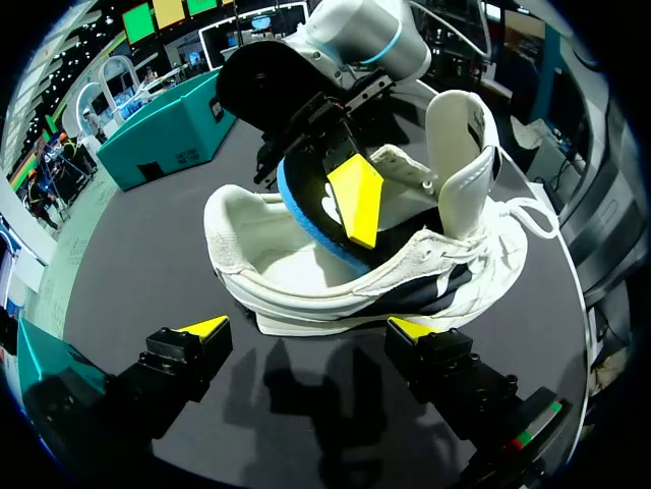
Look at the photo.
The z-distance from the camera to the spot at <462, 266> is 12 cm.
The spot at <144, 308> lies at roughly 20 cm from the camera.
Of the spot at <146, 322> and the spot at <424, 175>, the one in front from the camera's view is the spot at <424, 175>.
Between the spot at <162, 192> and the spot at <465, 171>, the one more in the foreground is the spot at <465, 171>.
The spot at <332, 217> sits 10 cm from the camera.
